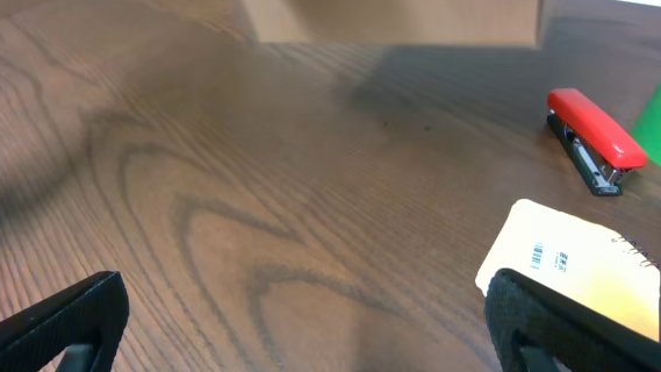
Measured only along the gripper's pointing direction, how far away from the fingertips is the small red stapler located at (603, 150)? (Unit: cm) Leave out the unit. -> 16.9
Is the small red stapler located at (603, 150) positioned to the left or right of the gripper in this frame? -> right
